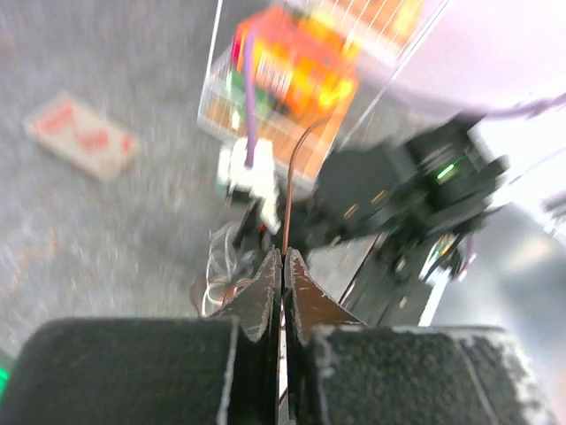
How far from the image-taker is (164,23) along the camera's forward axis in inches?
22.66

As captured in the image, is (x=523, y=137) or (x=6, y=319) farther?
(x=6, y=319)

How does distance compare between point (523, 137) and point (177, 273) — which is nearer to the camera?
point (523, 137)

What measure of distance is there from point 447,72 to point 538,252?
15.18 inches

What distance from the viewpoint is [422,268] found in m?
0.529

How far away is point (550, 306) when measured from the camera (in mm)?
597

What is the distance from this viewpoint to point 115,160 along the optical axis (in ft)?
1.338

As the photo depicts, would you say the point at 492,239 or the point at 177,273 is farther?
the point at 492,239

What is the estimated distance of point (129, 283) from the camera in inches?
14.96

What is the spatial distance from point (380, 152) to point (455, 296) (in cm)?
38.4

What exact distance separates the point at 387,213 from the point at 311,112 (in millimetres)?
366

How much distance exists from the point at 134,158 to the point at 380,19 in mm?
332

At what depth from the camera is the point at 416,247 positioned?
21.24 inches

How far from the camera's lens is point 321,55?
48.9cm

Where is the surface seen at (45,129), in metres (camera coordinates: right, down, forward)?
(-0.280, -0.096, 0.395)

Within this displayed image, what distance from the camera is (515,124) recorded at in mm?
270

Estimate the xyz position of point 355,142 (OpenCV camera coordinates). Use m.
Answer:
(0.117, -0.124, 0.610)
